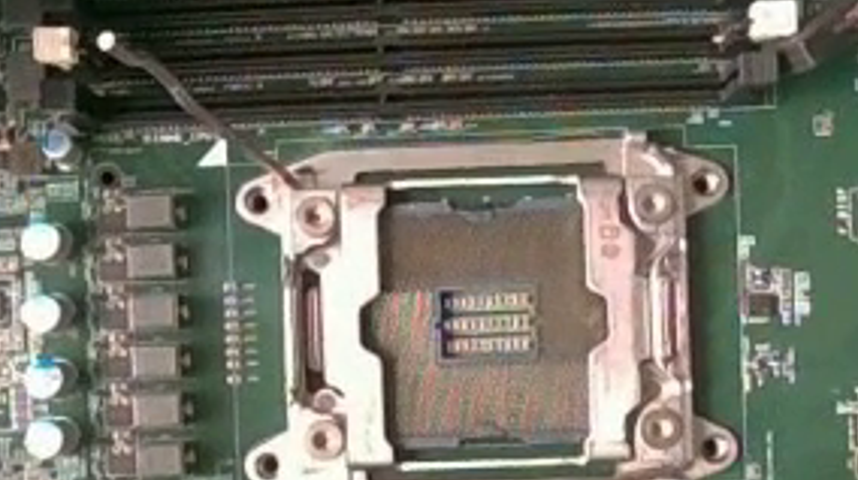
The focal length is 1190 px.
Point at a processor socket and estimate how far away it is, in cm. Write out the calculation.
Pixel: (481, 291)
Endpoints: (286, 330), (688, 316)
Apparent size = √((688 - 286)² + (330 - 316)²) = 402 px
True size ≈ 8.5 cm
Depth = focal length · true size / apparent size = 1190 · 8.5 / 402 = 25.2 cm
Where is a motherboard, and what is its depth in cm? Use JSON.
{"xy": [415, 366], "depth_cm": 25.4}
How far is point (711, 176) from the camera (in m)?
0.256
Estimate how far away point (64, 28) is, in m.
0.238
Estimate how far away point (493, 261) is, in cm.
25.4
